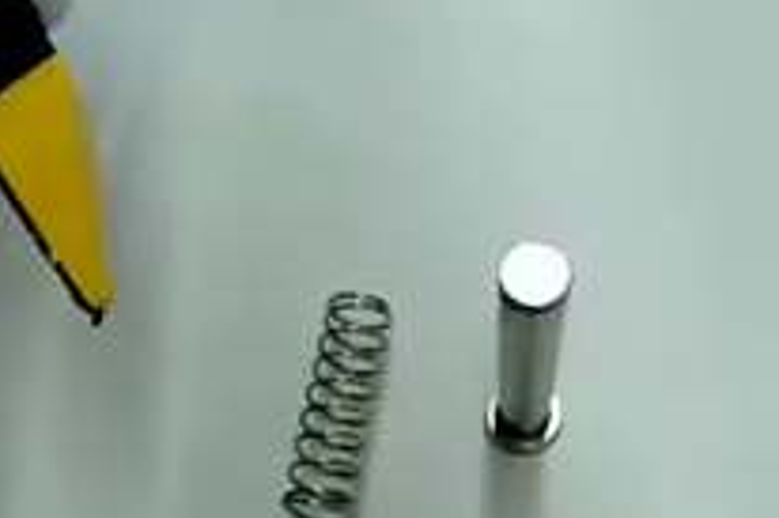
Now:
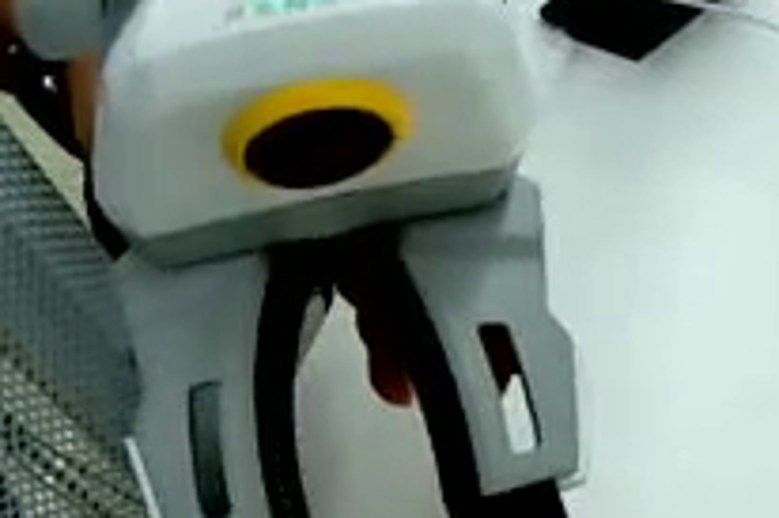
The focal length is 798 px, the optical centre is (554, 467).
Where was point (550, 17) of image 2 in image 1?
out of view
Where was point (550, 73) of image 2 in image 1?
out of view
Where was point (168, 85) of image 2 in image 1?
moved
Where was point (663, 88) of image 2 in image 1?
out of view
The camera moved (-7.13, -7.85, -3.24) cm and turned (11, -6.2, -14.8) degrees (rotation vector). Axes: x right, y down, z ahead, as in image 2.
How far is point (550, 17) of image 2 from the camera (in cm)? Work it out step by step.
In image 1: out of view, so can't triangulate
Estimated depth ≈ 41.3 cm
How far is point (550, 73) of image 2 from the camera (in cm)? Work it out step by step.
In image 1: out of view, so can't triangulate
Estimated depth ≈ 39.2 cm
